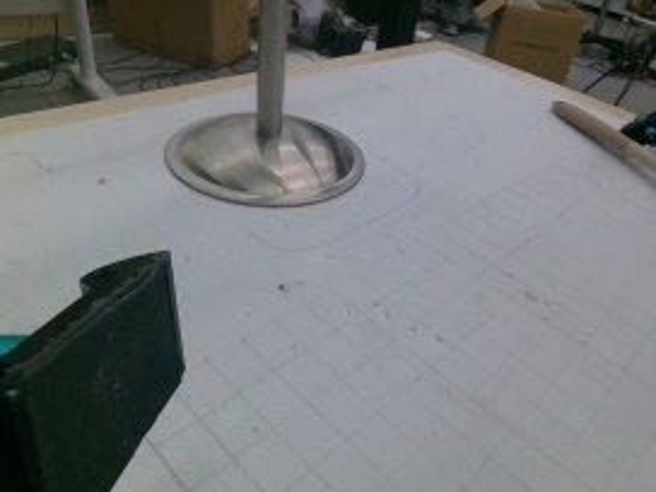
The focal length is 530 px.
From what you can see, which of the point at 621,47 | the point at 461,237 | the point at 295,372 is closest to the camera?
the point at 295,372

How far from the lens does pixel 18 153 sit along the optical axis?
380 millimetres

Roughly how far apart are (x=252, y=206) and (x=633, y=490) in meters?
0.265

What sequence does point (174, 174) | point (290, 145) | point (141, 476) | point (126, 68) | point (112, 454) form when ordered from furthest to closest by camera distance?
point (126, 68) → point (290, 145) → point (174, 174) → point (141, 476) → point (112, 454)

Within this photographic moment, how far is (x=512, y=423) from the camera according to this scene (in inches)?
9.18

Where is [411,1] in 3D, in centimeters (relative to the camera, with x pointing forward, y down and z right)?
(154.3, -73.2, 25.1)

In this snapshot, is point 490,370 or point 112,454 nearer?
point 112,454

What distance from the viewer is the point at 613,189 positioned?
1.442ft

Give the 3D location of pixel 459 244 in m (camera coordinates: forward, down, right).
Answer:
(0.343, -0.001, 0.088)

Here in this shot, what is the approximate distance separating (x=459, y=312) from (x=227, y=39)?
227.6 centimetres

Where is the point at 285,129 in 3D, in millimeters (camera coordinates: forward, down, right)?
(423, -93, -32)

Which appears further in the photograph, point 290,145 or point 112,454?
point 290,145

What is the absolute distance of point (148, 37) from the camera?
2324 millimetres

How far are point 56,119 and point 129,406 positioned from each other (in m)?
0.415

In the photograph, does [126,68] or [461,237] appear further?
[126,68]

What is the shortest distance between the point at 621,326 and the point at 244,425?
0.220 metres

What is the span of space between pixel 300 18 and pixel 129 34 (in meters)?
0.747

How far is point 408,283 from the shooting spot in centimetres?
30.6

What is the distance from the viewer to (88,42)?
1.857 metres

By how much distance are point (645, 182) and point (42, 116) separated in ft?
1.700

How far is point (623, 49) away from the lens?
3109 millimetres

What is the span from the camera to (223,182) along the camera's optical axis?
36.7cm

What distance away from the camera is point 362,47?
2.376 metres
